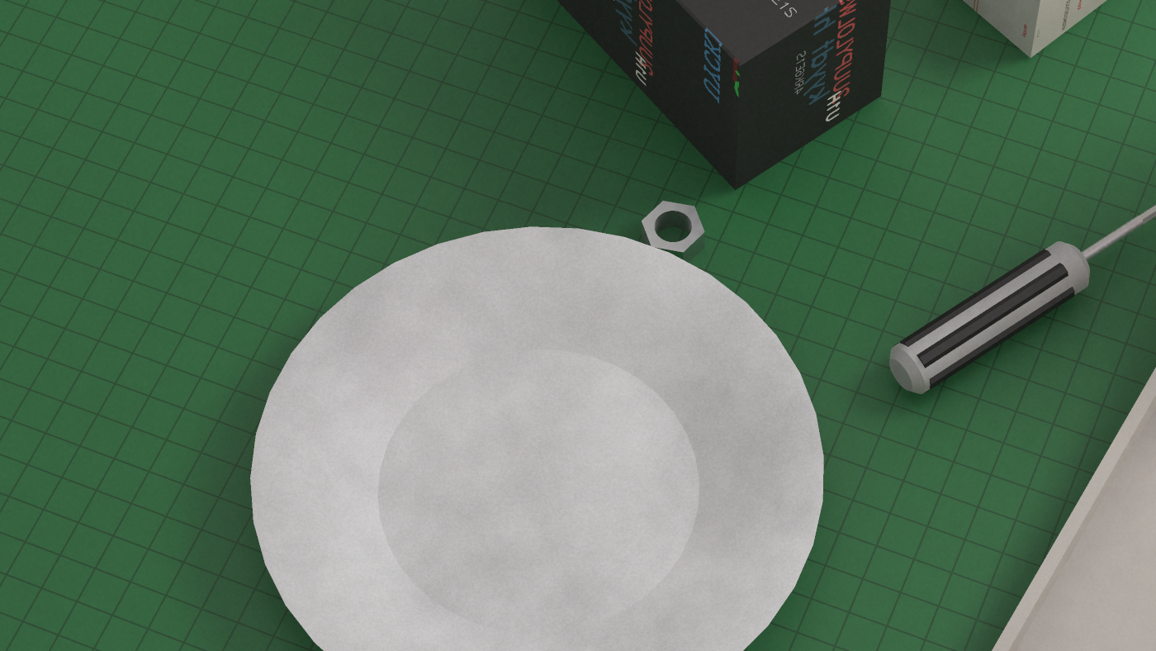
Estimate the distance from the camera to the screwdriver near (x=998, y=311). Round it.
~104 cm
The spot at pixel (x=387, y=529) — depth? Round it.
~102 cm
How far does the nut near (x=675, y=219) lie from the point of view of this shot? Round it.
~108 cm
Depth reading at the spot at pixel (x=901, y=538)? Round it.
~102 cm
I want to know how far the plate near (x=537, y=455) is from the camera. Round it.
~104 cm
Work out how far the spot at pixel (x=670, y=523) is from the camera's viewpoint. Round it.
~102 cm
